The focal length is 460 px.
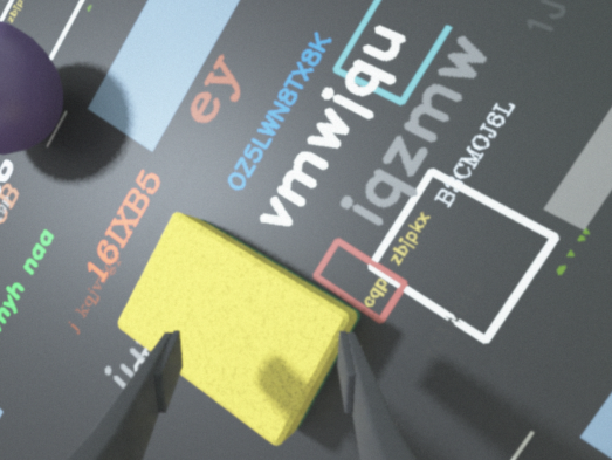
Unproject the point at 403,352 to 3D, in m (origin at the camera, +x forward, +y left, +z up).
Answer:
(0.187, -0.040, -0.050)

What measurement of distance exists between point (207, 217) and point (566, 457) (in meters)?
0.18

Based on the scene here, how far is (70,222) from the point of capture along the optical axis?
0.25 meters

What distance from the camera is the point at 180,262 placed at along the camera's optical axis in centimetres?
19.5

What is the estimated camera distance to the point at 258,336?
180 mm

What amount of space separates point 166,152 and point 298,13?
0.308 ft

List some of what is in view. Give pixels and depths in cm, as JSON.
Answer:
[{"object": "sponge", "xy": [239, 324], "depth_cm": 18.3}]

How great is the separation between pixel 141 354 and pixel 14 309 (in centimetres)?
8.8

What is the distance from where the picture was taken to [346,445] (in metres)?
0.19

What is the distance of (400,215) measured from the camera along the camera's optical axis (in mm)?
195

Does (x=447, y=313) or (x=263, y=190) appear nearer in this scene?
(x=447, y=313)

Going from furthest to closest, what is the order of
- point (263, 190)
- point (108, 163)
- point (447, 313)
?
point (108, 163) → point (263, 190) → point (447, 313)

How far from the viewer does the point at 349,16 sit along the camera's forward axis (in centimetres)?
21.4

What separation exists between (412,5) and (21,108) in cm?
18.6

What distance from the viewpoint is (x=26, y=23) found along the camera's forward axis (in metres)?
0.28

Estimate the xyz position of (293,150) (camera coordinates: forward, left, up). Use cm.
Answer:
(21.4, 0.6, 3.7)

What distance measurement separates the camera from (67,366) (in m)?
0.24

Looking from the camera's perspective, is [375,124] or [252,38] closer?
[375,124]
